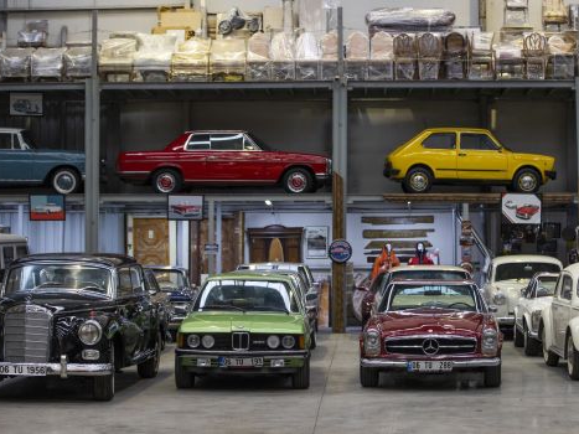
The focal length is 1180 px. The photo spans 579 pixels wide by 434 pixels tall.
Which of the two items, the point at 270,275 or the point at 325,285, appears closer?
the point at 270,275

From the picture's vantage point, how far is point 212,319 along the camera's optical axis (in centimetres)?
1434

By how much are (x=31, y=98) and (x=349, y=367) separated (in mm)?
14663

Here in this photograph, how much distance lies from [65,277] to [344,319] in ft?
44.3

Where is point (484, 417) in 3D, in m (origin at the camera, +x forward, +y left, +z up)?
(11.85, -1.96, -2.01)

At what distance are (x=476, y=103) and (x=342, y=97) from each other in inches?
208

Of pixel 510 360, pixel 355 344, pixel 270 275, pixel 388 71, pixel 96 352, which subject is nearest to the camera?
pixel 96 352

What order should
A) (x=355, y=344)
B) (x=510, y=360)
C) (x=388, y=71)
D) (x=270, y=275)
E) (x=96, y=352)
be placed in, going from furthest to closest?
(x=388, y=71)
(x=355, y=344)
(x=510, y=360)
(x=270, y=275)
(x=96, y=352)

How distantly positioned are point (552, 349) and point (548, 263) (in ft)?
22.1

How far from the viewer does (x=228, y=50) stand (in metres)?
27.7

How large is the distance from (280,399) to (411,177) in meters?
14.3

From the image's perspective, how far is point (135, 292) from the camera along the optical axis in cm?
1493

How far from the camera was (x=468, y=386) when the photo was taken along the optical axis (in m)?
14.6

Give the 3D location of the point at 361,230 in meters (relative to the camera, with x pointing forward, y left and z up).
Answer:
(30.11, -1.83, -0.33)

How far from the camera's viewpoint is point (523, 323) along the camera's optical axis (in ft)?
64.5

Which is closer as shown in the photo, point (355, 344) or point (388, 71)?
point (355, 344)

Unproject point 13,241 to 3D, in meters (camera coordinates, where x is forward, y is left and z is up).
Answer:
(18.70, 4.35, -0.38)

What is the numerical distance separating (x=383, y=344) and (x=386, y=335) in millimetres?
111

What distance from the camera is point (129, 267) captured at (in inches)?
590

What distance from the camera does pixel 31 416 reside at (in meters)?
11.9

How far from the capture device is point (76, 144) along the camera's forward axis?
104 feet

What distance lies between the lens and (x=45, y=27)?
30.6 metres

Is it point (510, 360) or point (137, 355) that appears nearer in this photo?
point (137, 355)
